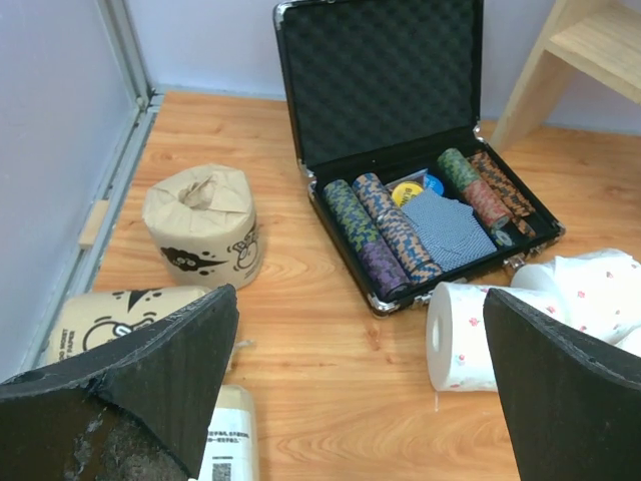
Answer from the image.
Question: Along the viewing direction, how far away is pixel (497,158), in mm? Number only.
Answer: 637

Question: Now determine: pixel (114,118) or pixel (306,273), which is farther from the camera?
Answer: pixel (114,118)

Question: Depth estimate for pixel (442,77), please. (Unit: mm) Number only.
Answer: 615

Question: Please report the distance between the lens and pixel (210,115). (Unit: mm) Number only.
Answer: 705

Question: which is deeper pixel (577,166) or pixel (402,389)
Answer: pixel (577,166)

